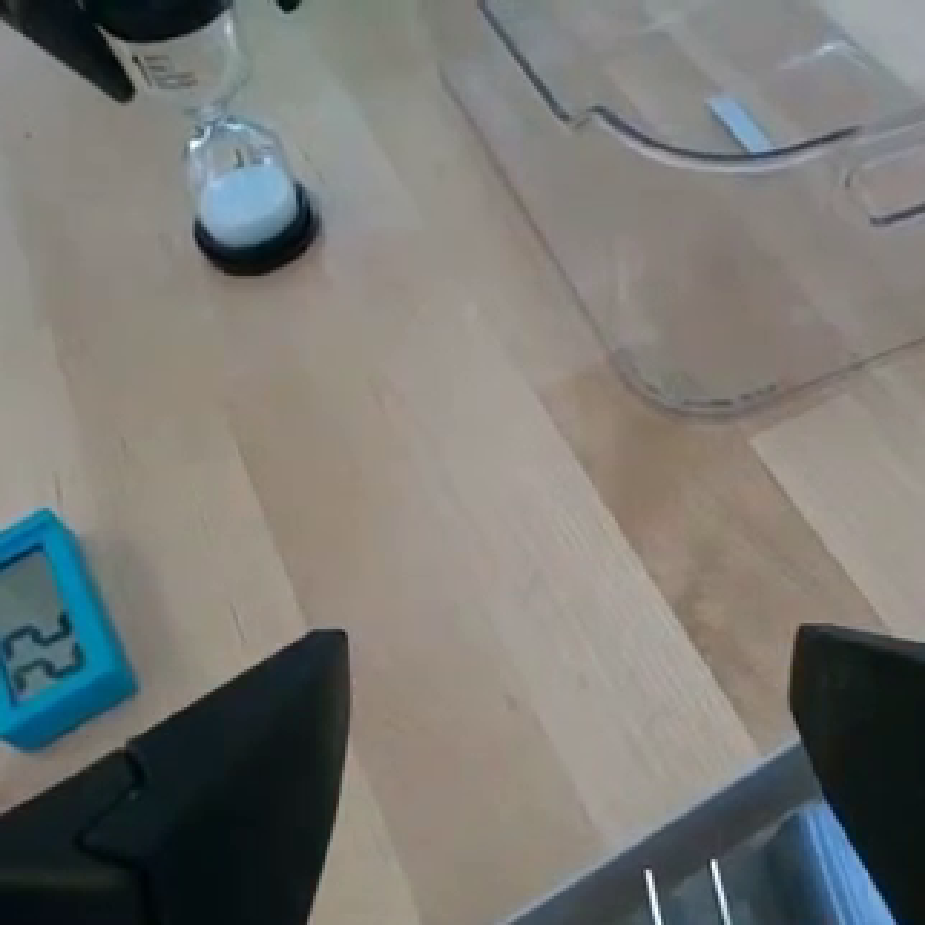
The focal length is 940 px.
Question: How long is a straight line from the fingertips to the teal timer at column 56, row 665?
Answer: around 198 mm

